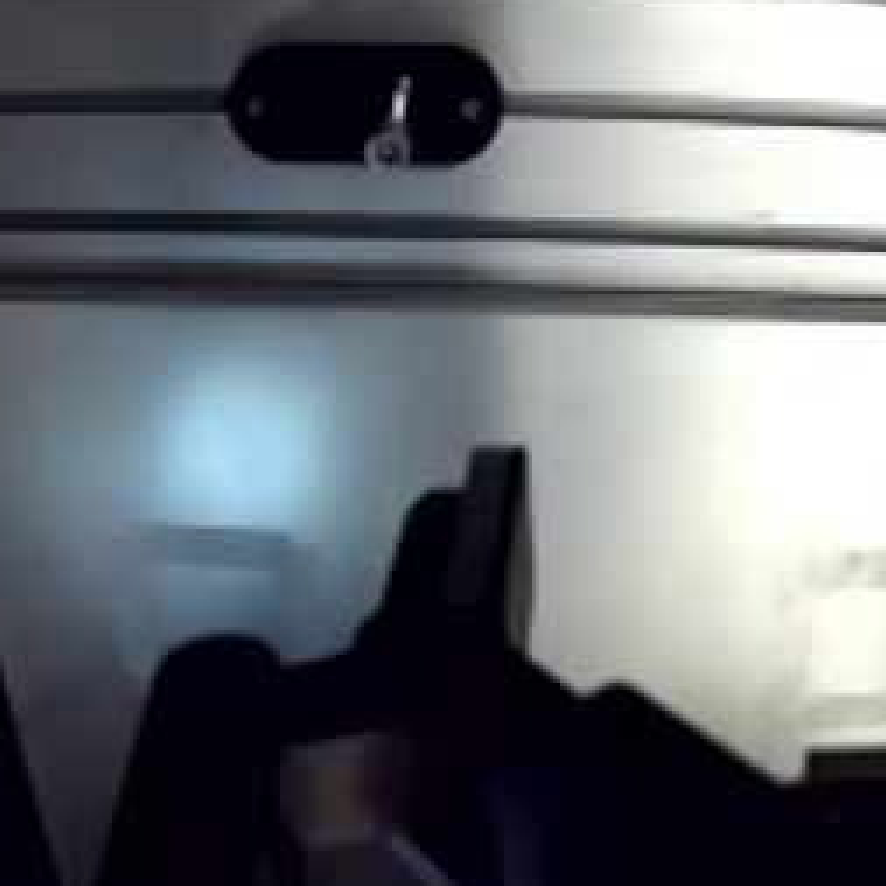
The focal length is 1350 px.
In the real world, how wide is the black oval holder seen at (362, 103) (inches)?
roughly 2 in

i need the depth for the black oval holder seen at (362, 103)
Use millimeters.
roughly 490 mm

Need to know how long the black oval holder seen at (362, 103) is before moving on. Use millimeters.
roughly 109 mm

